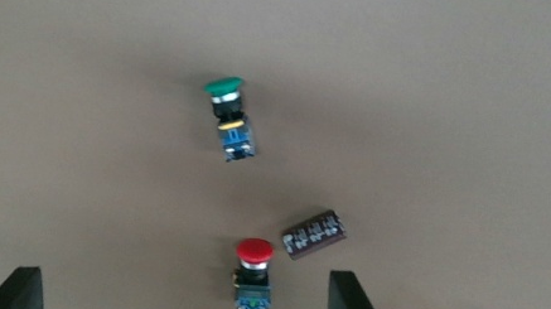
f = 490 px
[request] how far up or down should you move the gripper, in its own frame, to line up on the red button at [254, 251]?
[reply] 13.0 centimeters down
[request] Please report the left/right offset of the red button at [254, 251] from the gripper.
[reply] 4.7 centimeters right
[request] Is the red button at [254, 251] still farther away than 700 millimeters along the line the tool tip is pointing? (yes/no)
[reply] no
